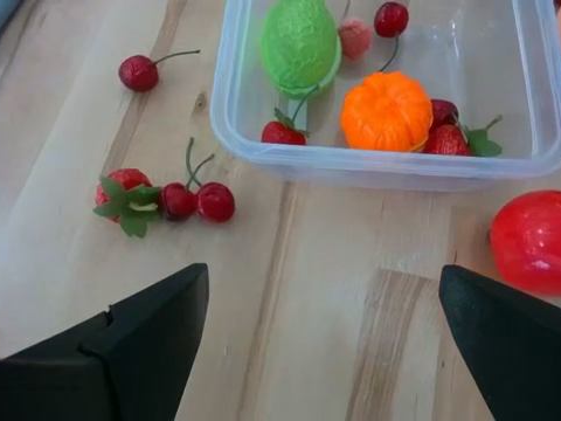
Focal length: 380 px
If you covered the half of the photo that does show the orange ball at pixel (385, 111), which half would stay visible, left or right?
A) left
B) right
A) left
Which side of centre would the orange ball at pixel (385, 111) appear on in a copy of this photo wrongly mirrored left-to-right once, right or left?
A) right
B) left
B) left
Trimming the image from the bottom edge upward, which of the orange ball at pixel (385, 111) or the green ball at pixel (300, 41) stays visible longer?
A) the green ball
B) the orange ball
A) the green ball
